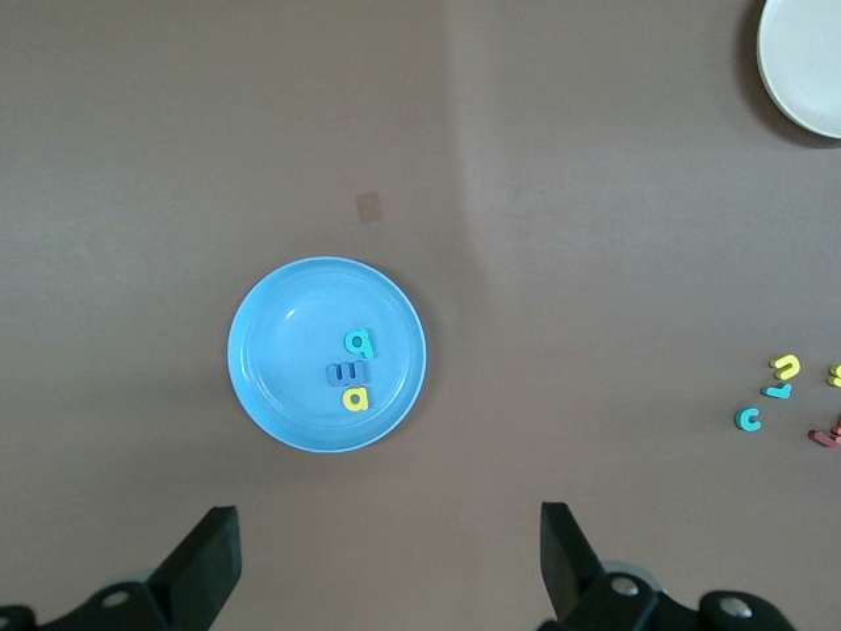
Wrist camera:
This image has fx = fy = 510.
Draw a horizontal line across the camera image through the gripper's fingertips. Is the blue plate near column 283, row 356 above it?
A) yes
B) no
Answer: A
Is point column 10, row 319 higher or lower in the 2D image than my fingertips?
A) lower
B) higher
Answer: B
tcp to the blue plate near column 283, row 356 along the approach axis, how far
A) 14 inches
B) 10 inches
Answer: A
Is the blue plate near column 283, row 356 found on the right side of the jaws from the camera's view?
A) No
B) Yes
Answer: A
